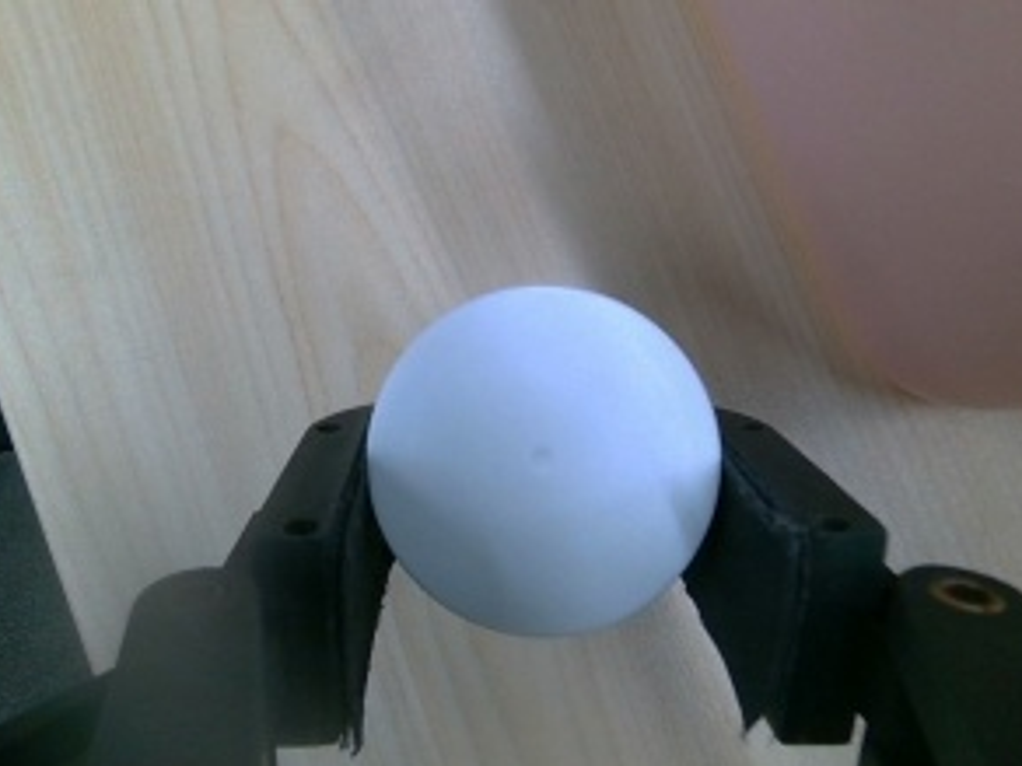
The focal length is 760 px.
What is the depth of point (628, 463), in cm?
7.2
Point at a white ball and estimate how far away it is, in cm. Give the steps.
Pixel: (544, 452)
Endpoints: (369, 461), (719, 461)
Size in the image = 719 - 369 = 350 px
True size ~ 3.5 cm
Depth = focal length * true size / size in the image = 760 * 3.5 / 350 = 7.6 cm
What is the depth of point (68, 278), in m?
0.146
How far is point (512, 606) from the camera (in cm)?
7.2
